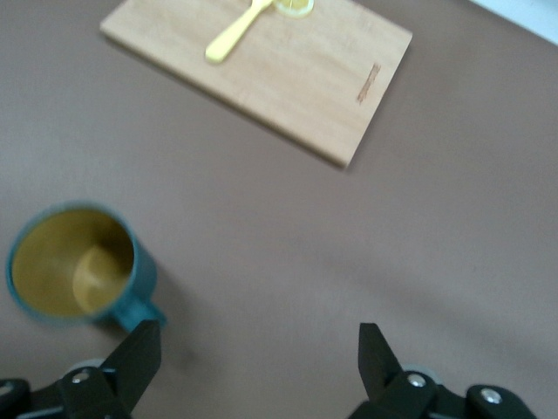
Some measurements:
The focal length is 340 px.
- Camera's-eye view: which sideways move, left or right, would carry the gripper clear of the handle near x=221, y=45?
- Right
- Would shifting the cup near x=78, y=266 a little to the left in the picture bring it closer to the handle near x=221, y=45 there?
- No
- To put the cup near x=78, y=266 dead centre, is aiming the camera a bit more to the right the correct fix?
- No
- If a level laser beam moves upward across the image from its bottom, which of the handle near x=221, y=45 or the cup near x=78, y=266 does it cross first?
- The cup
